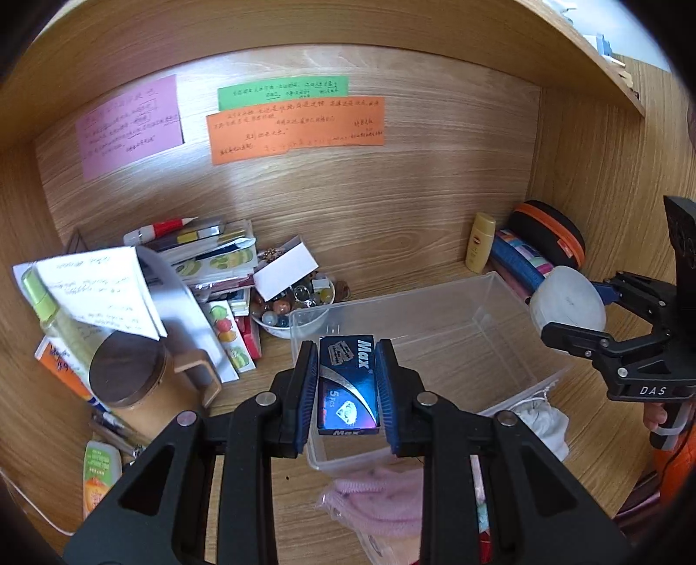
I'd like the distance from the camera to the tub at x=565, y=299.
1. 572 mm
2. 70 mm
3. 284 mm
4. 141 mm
4. 141 mm
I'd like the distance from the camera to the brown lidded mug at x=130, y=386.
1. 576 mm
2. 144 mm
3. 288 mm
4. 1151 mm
2. 144 mm
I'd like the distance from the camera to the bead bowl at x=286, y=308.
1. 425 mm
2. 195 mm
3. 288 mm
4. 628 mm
3. 288 mm
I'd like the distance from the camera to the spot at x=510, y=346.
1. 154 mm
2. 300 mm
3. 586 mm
2. 300 mm
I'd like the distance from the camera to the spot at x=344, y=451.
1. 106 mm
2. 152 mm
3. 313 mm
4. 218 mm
4. 218 mm
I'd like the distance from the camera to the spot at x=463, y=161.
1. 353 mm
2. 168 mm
1. 353 mm
